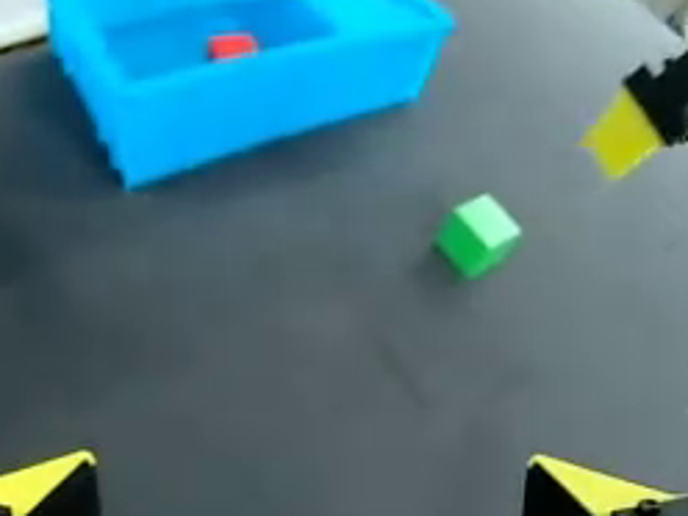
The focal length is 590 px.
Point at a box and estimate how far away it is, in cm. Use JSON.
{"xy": [234, 115], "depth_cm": 31.2}
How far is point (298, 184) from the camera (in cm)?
33.6
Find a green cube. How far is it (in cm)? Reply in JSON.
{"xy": [478, 234], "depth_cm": 30.3}
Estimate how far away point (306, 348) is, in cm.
27.3
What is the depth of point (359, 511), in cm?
22.9
